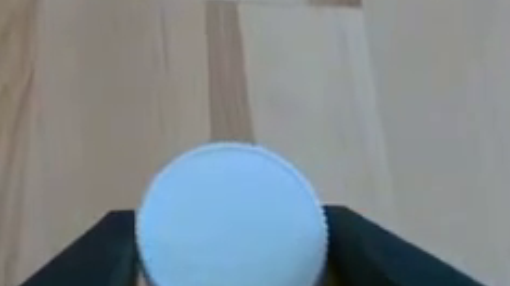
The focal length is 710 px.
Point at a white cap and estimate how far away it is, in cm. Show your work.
Location: (233, 232)
Opposite edges: (137, 236), (326, 236)
Size in pixels = 326 - 137 = 189 px
Physical size ≈ 2.5 cm
Depth = focal length * physical size / size in pixels = 710 * 2.5 / 189 = 9.4 cm
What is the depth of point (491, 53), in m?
0.190
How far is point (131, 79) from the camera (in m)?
0.177
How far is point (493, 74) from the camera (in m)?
0.187
